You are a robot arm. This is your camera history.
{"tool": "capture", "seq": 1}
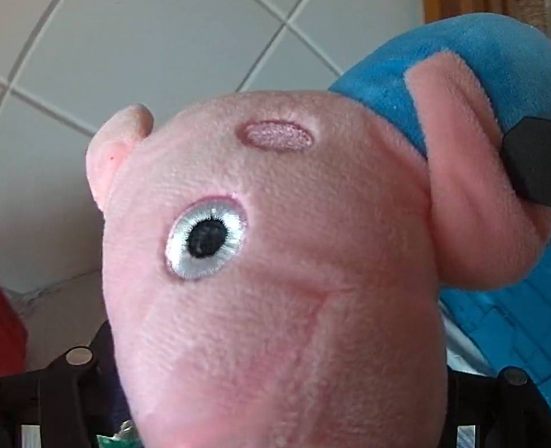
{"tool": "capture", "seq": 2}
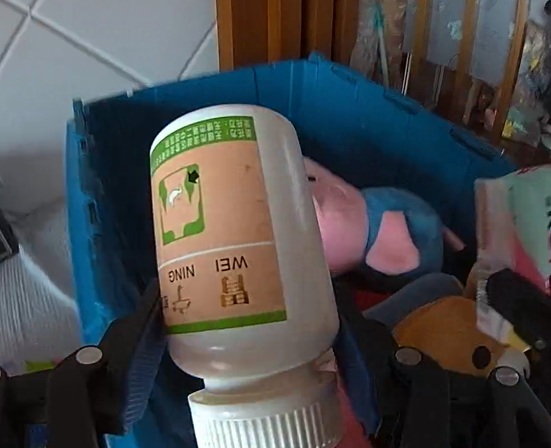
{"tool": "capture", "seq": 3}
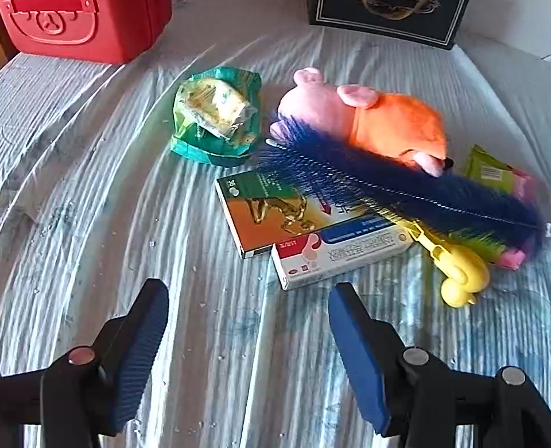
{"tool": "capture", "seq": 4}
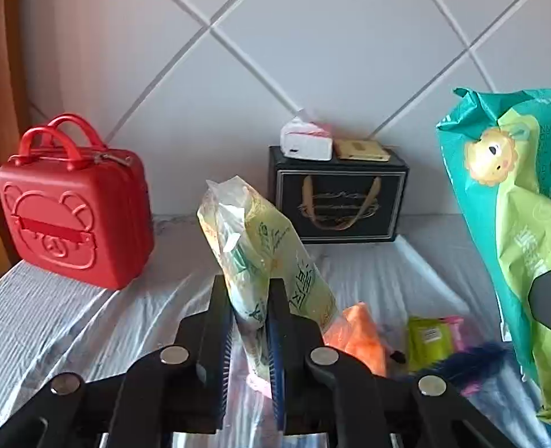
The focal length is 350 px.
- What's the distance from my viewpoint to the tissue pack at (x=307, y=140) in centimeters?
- approx. 62.5cm
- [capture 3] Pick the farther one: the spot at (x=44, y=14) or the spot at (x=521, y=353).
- the spot at (x=44, y=14)
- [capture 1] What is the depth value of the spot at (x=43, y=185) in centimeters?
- approx. 59.1cm
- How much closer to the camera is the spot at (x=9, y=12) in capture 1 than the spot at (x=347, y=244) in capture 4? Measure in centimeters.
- 32.9cm
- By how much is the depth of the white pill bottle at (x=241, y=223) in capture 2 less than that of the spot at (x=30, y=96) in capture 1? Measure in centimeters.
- 40.3cm
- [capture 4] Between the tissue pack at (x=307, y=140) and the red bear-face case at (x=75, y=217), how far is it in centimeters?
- approx. 41.8cm
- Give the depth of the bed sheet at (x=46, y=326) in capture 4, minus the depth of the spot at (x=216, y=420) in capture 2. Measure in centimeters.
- 39.2cm
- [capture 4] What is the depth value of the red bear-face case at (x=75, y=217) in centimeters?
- approx. 48.1cm
